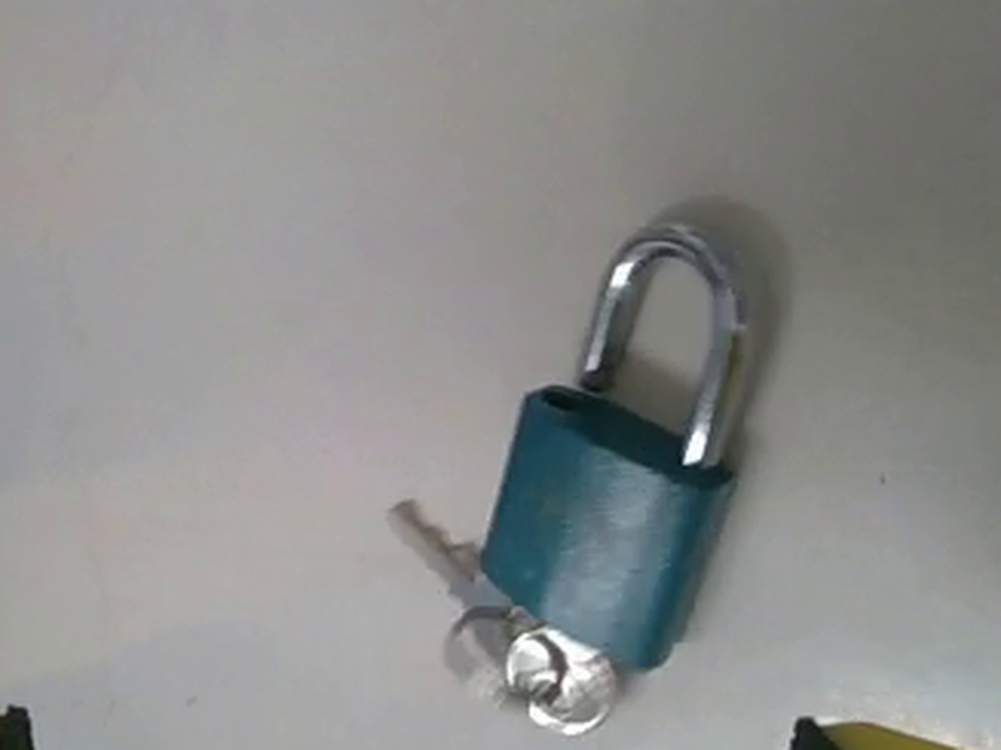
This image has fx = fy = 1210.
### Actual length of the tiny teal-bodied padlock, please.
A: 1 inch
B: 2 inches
B

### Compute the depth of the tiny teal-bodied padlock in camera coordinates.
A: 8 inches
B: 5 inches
B

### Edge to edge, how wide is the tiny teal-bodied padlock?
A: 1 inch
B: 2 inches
A

